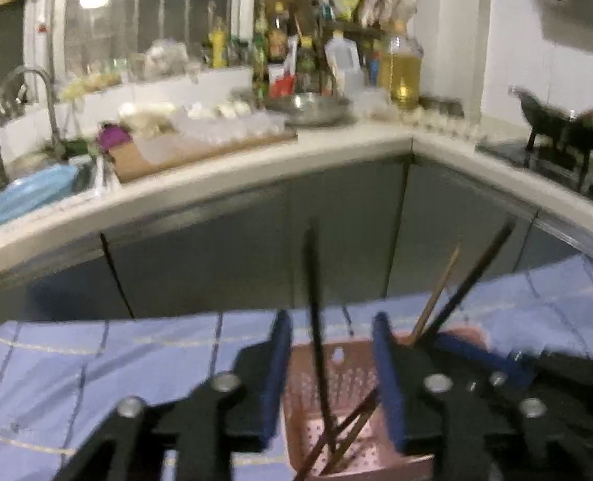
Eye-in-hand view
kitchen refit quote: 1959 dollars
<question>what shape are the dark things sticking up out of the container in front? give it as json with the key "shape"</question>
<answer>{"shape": "long thin sticks"}</answer>
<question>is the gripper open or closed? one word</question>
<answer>open</answer>
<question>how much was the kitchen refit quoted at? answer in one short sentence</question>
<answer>the kitchen refit was quoted at 1959 dollars.</answer>
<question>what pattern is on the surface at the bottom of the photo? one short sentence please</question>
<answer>it's blue with dark and yellowish lines crossing it.</answer>
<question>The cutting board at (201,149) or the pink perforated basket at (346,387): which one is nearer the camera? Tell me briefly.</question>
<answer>The pink perforated basket is the nearer one.</answer>
